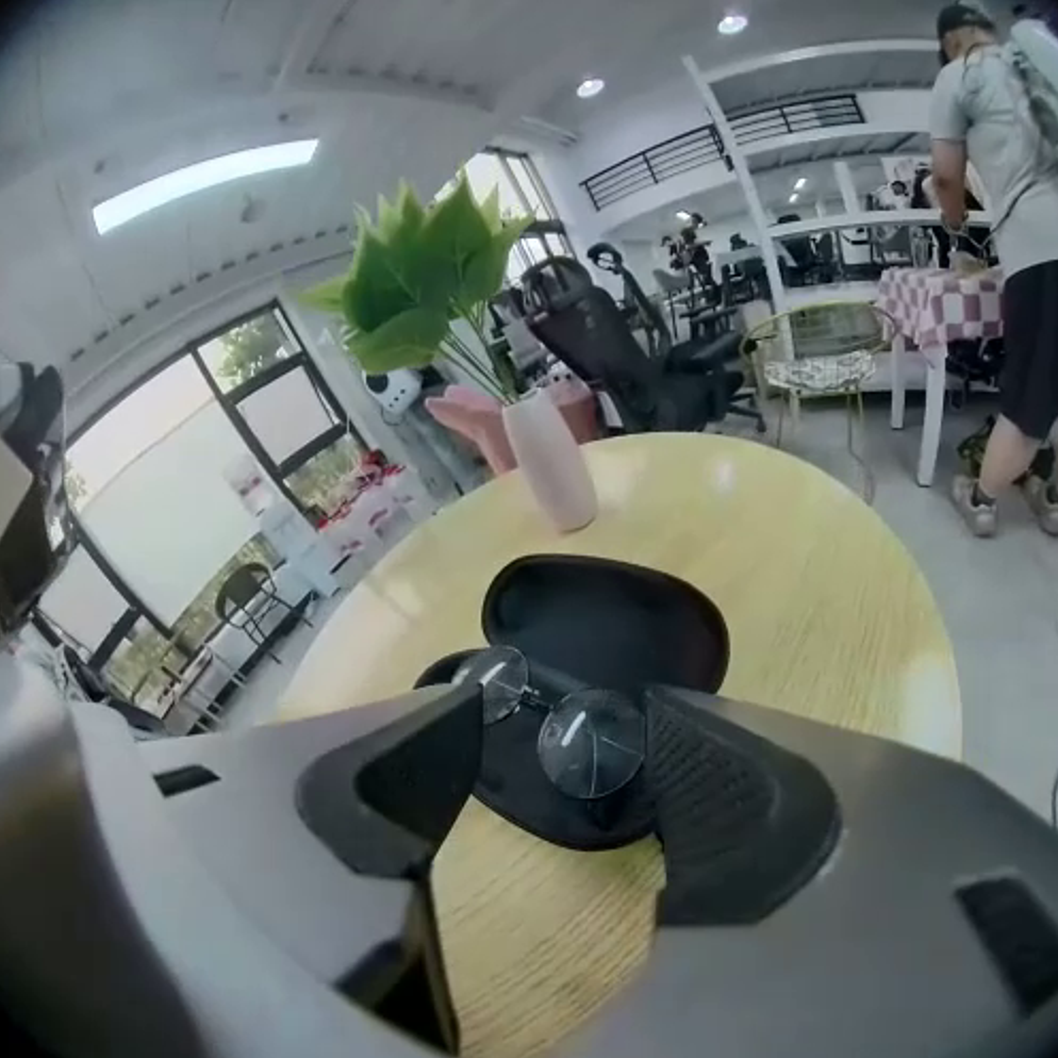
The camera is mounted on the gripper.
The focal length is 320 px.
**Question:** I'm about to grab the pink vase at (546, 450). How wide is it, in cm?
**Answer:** My estimate is 5.1 centimetres.

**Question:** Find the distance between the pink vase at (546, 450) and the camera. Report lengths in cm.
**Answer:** Close to 25.9 centimetres.

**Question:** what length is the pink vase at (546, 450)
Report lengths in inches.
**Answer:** Looks like 4.7 inches.

